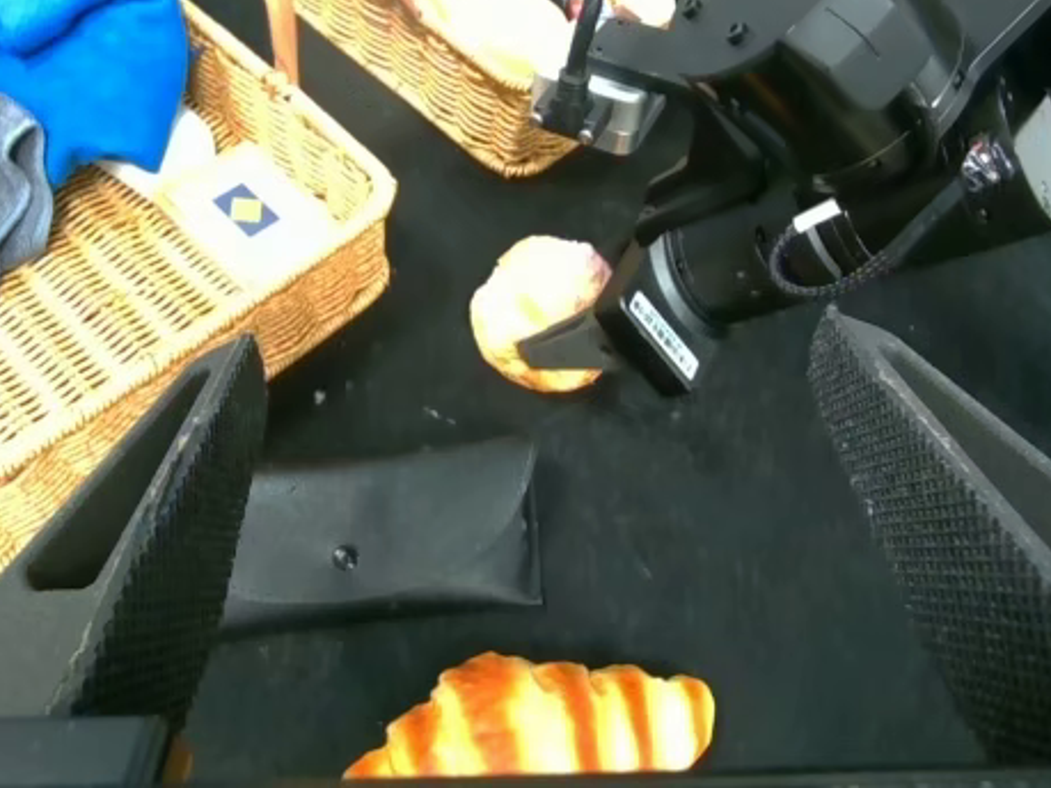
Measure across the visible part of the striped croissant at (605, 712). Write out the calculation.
Actual size ≈ 12.1 cm
Opposite edges: (405, 716), (714, 710)
Apparent size = √((714 − 405)² + (716 − 710)²) = 309 px
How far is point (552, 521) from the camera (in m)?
0.342
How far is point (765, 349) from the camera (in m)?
0.405
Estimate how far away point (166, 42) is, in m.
0.361
